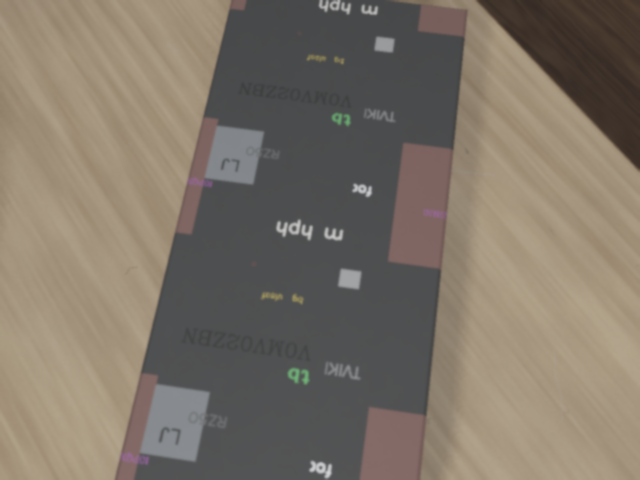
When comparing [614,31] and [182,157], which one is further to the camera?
[614,31]

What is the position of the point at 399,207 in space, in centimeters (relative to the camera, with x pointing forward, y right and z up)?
(20.0, 1.9, 0.8)

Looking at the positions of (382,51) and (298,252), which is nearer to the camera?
(298,252)

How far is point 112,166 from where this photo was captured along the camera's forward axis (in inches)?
12.33

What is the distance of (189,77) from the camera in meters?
0.329

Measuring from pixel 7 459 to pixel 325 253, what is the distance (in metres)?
0.142

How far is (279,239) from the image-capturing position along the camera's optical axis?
0.197 m

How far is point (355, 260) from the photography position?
0.638 feet

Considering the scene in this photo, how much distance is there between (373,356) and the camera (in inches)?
7.29

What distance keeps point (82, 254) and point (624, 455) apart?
0.193m

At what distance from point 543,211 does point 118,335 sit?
0.155m

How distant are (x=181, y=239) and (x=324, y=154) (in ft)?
0.131

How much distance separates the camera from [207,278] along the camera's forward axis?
0.193m

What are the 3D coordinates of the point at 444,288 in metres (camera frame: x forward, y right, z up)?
(0.293, 0.043, -0.017)

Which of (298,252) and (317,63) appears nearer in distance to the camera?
(298,252)

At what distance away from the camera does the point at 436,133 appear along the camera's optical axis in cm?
20.8

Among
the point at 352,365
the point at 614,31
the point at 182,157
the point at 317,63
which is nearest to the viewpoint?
the point at 352,365

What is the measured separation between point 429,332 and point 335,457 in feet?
0.112

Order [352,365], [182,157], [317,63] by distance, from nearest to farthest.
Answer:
1. [352,365]
2. [317,63]
3. [182,157]

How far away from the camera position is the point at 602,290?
292 millimetres

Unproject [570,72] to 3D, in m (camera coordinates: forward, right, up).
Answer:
(0.847, 0.249, 0.167)

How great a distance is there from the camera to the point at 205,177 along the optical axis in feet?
0.667

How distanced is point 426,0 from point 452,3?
1.1 centimetres
